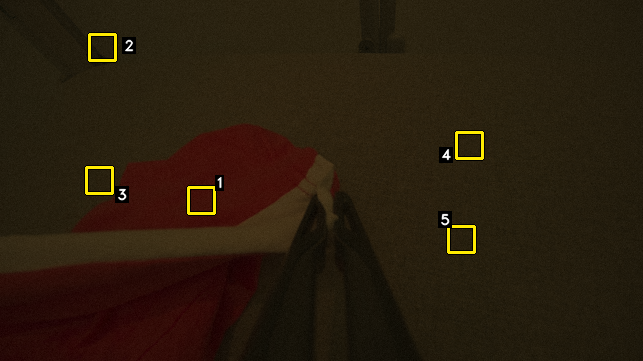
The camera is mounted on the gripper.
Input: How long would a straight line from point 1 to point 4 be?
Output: about 0.180 m
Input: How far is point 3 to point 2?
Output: about 0.876 m
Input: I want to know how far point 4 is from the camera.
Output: about 0.168 m
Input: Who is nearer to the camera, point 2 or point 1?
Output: point 1
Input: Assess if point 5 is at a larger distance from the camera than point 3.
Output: no
